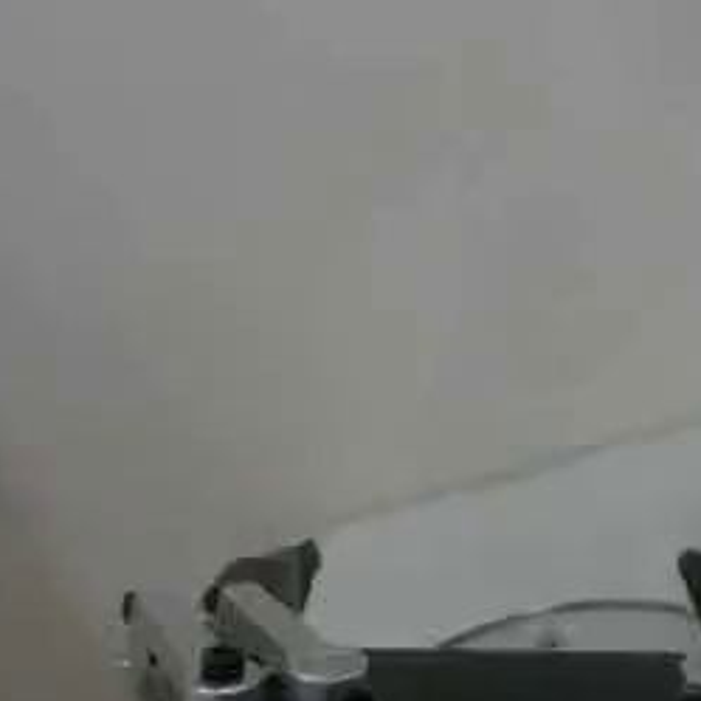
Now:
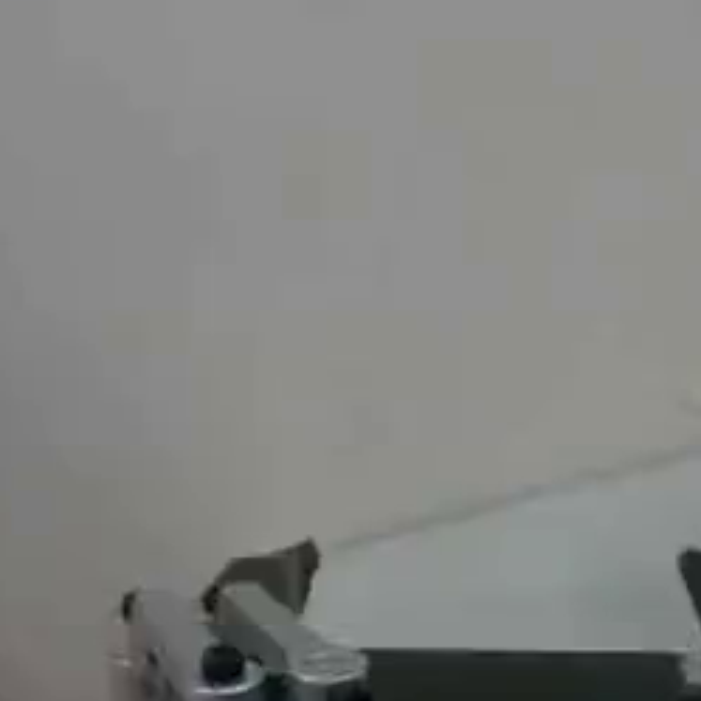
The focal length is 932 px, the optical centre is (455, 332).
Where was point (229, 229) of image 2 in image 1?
[317, 170]
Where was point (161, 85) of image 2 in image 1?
[248, 25]
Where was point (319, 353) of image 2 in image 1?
[408, 295]
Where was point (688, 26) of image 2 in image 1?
out of view
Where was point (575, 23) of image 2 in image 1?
out of view
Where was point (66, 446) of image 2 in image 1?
[159, 392]
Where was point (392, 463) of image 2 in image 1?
[483, 406]
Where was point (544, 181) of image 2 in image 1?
[638, 112]
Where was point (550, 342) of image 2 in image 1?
[644, 280]
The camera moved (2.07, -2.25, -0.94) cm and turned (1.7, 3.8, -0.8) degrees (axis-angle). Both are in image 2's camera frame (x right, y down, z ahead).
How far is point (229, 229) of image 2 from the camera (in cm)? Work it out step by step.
Same point in image 1: (317, 170)
Lens distortion: small
Corrected for the turn = (317, 170) rotated by (-1.7, -3.8, 0.8) degrees = (256, 194)
Shift in y = 194 - 229 = -35 px
Pixels from centre = 194 - 332 = -138 px
Depth = (focal length * move down - pixels from centre * move ahead) / shift = (932 * (-2.25) - (-138) * (-0.94)) / (-35) = (-2097 - 129.72) / (-35) = -2226.72 / (-35) = 63.6 cm
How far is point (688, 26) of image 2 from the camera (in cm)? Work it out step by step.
Same point in image 1: out of view, so can't triangulate
Depth by eye ~ 60.2 cm
